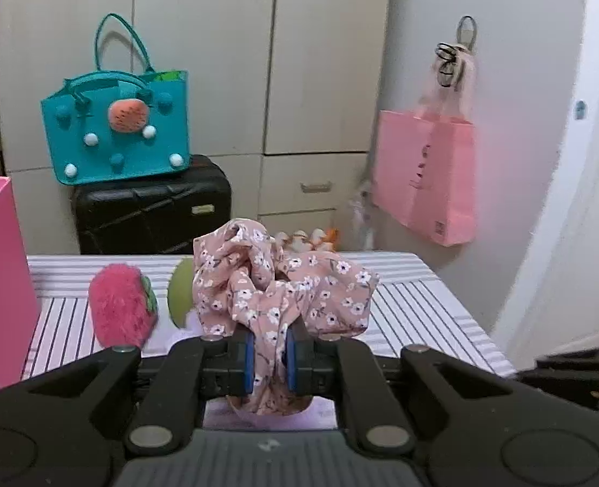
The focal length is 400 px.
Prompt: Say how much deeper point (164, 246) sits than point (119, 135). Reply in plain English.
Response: About 11.9 cm.

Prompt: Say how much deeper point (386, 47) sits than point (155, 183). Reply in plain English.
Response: About 29.5 cm.

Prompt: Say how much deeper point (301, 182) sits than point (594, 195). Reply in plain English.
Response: About 52.3 cm.

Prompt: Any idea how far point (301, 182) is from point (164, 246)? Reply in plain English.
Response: Roughly 48.5 cm in a straight line.

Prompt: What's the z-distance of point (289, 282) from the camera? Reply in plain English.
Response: Approximately 15.4 cm.

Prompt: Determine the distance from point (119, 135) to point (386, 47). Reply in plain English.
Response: That's roughly 81.1 cm.

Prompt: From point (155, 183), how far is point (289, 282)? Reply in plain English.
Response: Best guess: 72.1 cm.

